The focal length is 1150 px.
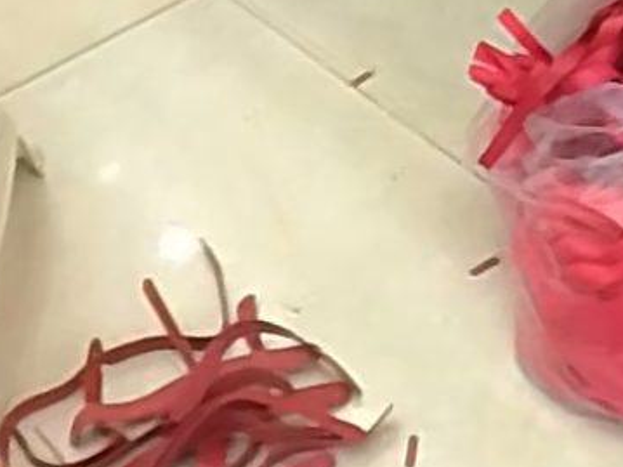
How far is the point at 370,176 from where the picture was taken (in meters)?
0.79

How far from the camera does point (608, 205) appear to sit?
1.891 ft

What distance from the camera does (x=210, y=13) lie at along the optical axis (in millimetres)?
941

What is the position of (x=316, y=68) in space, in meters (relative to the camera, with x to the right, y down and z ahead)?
(0.004, -0.125, 0.874)

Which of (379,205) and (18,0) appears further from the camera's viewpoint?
(18,0)

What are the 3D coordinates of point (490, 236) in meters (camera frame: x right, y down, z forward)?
(0.113, 0.002, 0.727)

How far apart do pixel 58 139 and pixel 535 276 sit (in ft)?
1.31

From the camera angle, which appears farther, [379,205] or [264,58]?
[264,58]

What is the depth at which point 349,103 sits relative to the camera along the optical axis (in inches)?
33.27

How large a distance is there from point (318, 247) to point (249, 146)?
118 millimetres

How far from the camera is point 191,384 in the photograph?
2.210ft

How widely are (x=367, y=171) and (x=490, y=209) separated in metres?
0.10

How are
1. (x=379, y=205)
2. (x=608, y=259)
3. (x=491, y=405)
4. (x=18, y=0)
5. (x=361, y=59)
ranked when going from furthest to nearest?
(x=18, y=0), (x=361, y=59), (x=379, y=205), (x=491, y=405), (x=608, y=259)

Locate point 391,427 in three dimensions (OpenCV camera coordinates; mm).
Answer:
(45, 108, 647)

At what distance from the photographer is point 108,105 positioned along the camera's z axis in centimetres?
89.2

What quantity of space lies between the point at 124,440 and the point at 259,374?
8.4 cm

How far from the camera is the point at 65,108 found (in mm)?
895

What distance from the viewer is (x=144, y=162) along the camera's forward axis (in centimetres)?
84.4

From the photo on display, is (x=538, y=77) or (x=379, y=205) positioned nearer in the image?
(x=538, y=77)

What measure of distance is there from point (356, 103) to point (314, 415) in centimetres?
27.7

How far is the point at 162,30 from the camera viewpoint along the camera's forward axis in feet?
3.07

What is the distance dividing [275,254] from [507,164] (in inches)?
6.85

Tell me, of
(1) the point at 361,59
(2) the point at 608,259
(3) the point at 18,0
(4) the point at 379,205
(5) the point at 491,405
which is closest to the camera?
(2) the point at 608,259
